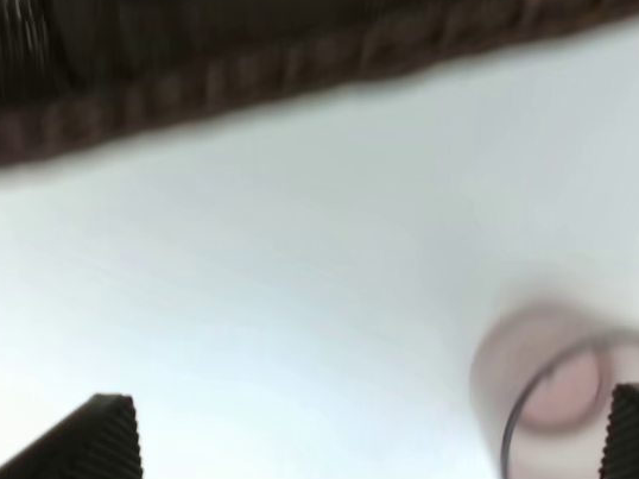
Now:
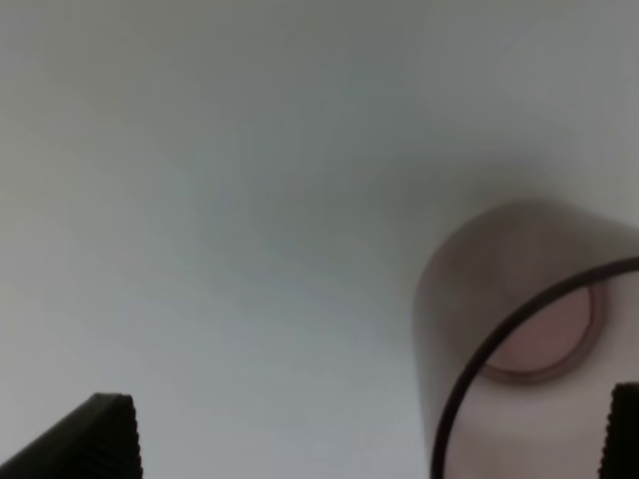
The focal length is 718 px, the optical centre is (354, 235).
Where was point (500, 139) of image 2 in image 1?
[534, 282]
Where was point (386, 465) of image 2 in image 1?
out of view
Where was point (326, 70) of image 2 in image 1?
[407, 236]
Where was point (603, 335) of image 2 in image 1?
hidden
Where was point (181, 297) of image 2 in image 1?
[303, 402]
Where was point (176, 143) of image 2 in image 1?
[301, 289]
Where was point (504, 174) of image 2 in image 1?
[538, 307]
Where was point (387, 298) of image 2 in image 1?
[456, 401]
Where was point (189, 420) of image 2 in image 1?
out of view
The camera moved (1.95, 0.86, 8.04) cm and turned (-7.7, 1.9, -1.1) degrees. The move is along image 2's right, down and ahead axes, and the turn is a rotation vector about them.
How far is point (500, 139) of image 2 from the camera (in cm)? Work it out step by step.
In image 1: (534, 282)
Lens distortion: small
Without the rotation = (534, 282) rotated by (7.7, -1.9, 1.1) degrees = (509, 189)
Parallax in y = 189 - 139 = 50 px
Pixels from centre = 189 - 235 = -46 px
Depth = (focal length * move down - pixels from centre * move ahead) / parallax = (718 * 0.86 - (-46) * 8.04) / 50 = (617.48 - (-369.84)) / 50 = 987.32 / 50 = 19.7 cm
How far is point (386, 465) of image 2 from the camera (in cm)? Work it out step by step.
In image 1: out of view, so can't triangulate
Estimated depth ≈ 21.4 cm
